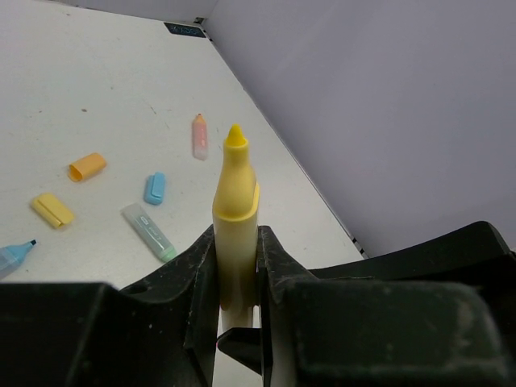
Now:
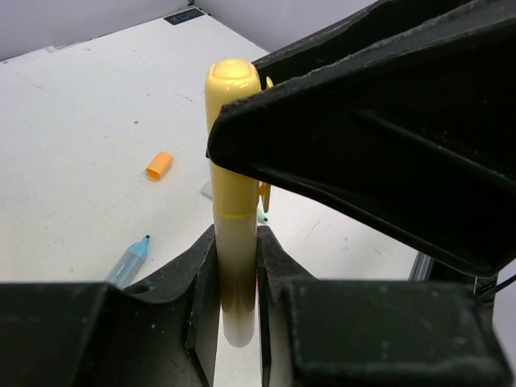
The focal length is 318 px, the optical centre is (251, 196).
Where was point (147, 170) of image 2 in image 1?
[71, 167]
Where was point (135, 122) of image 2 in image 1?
[83, 109]
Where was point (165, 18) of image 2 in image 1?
[166, 23]
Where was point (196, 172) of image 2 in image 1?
[125, 189]
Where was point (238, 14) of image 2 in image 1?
[238, 52]
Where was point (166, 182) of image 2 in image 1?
[87, 187]
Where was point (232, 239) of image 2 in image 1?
moved
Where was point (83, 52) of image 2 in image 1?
[60, 15]
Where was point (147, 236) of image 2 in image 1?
[33, 242]
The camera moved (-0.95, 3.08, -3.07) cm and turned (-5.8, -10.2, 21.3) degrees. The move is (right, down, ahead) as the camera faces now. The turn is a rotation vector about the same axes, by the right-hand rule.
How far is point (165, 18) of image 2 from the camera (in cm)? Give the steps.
Match in image 1: (166, 23)
Lens distortion: small
With the camera's turn undone = (166, 23) rotated by (5.8, 10.2, -21.3) degrees = (158, 23)
Shift in x = 158 − 165 = -7 px, too small to triangulate
Estimated depth ≈ 71.0 cm
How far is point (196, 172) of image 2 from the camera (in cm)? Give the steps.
Match in image 1: (125, 189)
Lens distortion: small
With the camera's turn undone = (125, 189) rotated by (5.8, 10.2, -21.3) degrees = (186, 192)
Shift in y = 192 − 172 = 20 px
Pixels from centre = 192 − 196 = -4 px
Depth = (focal length × move down − pixels from centre × move ahead) / shift = (318 × 3.08 − (-4) × (-3.07)) / 20 = (979.44 − 12.28) / 20 = 967.16 / 20 = 48.4 cm
